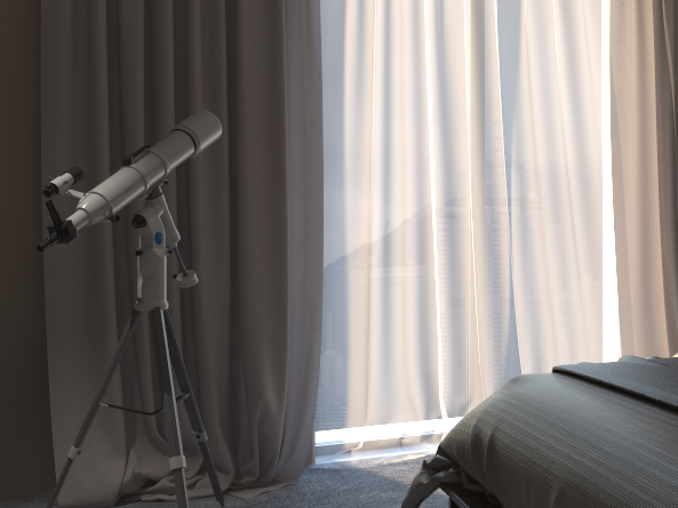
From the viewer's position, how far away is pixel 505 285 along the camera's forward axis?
4.49 metres

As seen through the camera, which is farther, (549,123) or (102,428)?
(549,123)

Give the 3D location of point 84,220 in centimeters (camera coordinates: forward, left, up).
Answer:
(312, 73, 10)

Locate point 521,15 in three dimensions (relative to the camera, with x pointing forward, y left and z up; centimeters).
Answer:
(449, -83, 109)

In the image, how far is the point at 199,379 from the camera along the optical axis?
3955 mm

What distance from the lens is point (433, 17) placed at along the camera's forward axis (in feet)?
14.6

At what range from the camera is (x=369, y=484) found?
3.97 meters

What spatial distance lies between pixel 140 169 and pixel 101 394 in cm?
73

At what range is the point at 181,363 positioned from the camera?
3497 mm

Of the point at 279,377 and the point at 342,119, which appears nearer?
the point at 279,377

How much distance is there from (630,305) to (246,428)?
1.91m

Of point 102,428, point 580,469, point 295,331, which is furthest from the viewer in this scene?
point 295,331

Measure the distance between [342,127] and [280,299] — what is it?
792mm

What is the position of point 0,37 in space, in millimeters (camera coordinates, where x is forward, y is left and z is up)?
(3922, 1219, 799)

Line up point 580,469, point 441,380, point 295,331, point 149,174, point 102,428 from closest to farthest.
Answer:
1. point 580,469
2. point 149,174
3. point 102,428
4. point 295,331
5. point 441,380

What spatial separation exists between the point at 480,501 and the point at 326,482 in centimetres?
141

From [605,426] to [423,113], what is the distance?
7.86 ft

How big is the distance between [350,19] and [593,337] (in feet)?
6.15

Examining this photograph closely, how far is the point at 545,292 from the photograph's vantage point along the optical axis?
458 cm

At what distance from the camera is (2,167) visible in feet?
12.9

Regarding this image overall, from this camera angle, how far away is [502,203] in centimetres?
447

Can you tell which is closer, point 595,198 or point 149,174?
point 149,174

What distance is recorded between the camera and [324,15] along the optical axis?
423 centimetres
